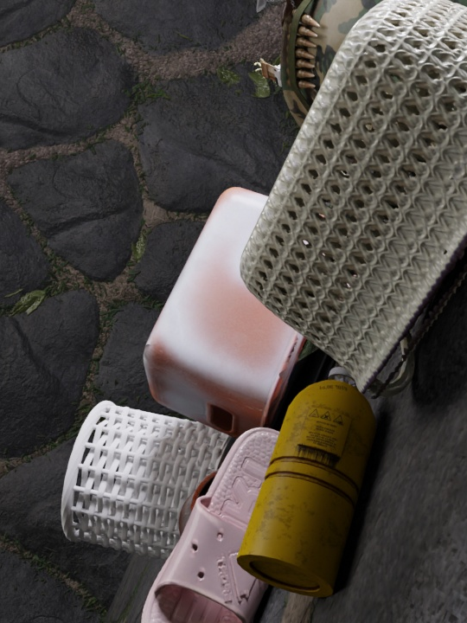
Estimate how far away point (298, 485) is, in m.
0.545
